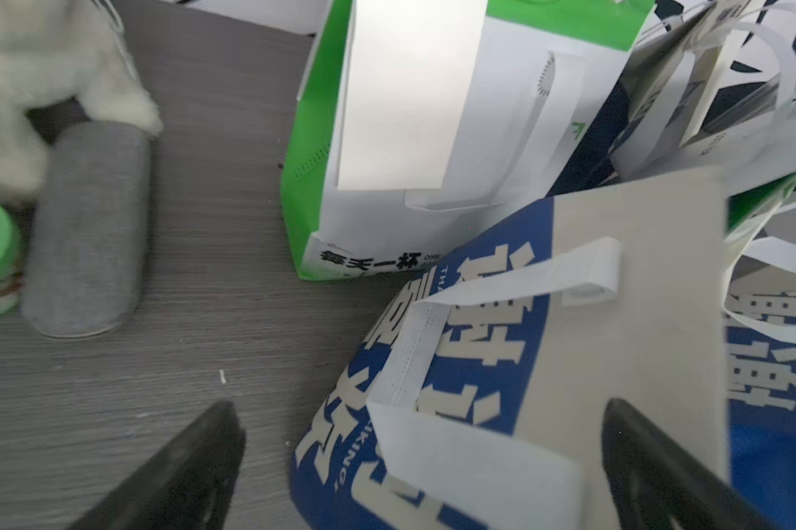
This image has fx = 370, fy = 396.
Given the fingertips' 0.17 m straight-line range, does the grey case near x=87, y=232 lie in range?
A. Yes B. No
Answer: B. No
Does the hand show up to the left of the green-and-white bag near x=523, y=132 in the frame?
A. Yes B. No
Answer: A. Yes
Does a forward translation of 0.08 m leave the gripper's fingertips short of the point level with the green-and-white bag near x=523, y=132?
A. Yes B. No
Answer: A. Yes
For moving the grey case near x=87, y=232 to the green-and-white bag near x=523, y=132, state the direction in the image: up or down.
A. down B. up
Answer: B. up
